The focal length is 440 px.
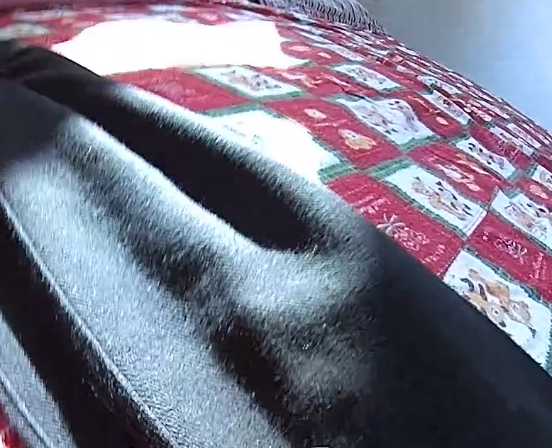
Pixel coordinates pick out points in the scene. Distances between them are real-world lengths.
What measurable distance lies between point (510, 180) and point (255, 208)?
40.7cm

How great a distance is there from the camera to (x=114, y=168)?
0.176 metres

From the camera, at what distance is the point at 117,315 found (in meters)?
0.133

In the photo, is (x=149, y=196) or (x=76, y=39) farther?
(x=76, y=39)

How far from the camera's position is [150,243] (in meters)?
0.154

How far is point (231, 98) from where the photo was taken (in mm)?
327

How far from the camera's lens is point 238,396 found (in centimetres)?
12.1

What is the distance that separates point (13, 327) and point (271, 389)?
0.095 m

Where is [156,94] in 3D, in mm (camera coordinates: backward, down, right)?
(-300, -97, -82)

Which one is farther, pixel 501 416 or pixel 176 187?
pixel 176 187

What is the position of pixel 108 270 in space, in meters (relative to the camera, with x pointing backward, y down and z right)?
(-0.145, 0.015, -0.058)

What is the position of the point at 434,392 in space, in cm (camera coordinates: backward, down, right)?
(-12.1, 4.9, 5.0)

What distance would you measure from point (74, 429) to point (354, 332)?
92mm

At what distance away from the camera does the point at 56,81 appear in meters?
0.232

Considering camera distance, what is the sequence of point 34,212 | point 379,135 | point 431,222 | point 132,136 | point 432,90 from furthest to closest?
point 432,90 → point 379,135 → point 431,222 → point 132,136 → point 34,212

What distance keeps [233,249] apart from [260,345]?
0.037 metres

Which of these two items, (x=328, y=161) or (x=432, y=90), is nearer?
(x=328, y=161)

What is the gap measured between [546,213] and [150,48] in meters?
0.443

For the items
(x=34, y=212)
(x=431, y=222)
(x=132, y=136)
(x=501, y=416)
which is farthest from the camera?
(x=431, y=222)

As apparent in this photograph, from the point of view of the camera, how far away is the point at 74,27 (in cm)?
46.8

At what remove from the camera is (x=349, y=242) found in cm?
15.7

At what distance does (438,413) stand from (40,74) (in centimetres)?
27.8

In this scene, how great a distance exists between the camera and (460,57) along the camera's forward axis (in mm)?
2069
